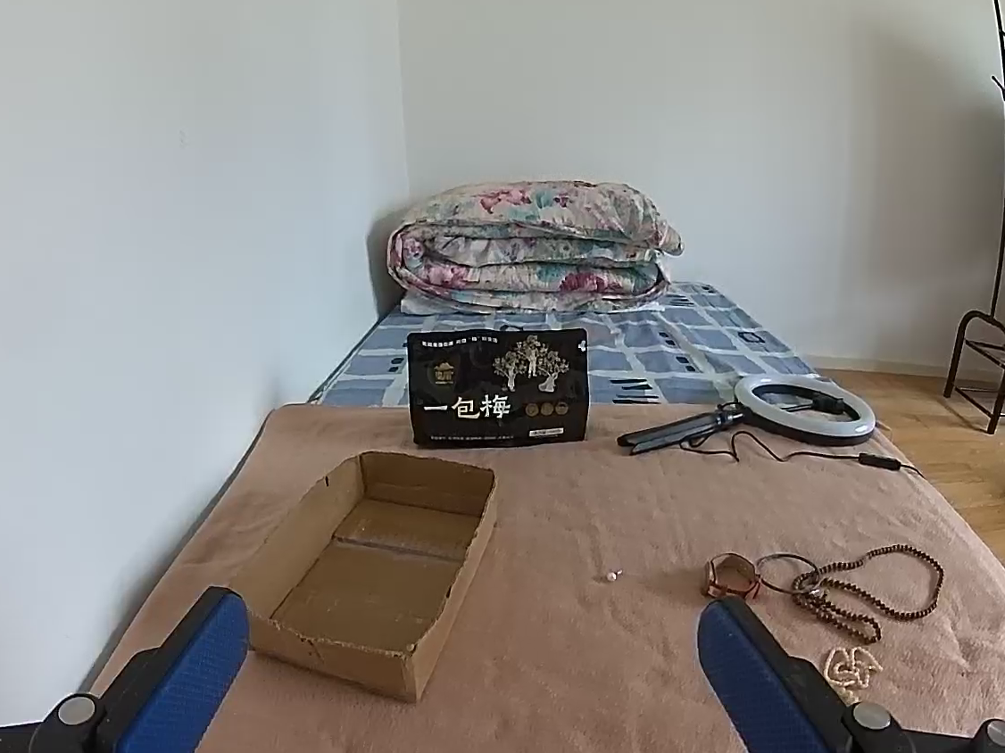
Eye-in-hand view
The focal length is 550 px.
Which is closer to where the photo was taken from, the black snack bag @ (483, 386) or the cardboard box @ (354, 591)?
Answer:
the cardboard box
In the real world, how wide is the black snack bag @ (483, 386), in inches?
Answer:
5.8in
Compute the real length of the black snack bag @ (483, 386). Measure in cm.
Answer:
23.0cm
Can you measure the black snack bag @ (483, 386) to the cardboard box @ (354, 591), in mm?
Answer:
323mm
